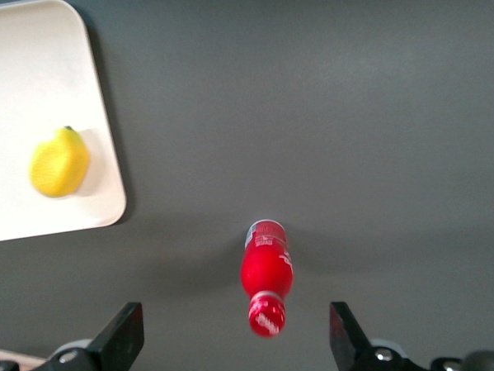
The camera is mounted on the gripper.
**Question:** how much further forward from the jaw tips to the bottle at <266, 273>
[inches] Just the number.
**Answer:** 4.0

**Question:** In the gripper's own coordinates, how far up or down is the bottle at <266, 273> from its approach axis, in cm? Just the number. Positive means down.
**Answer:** 2.0

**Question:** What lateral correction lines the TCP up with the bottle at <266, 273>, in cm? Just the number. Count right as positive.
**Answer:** 2.1

